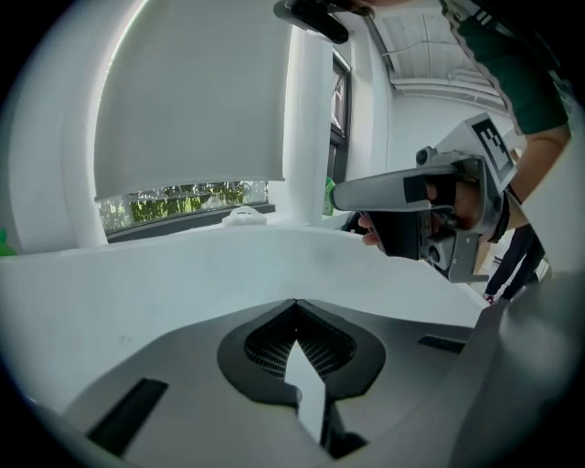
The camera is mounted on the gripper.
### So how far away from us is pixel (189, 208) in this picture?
22.1 in

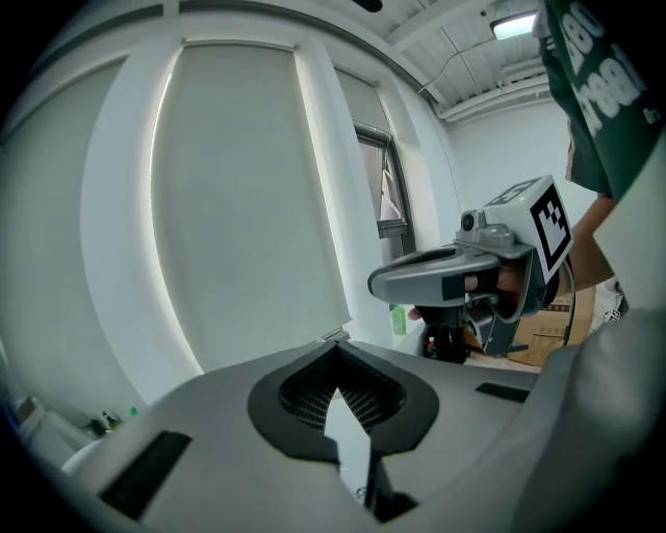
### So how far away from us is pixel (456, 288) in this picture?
3.9 in

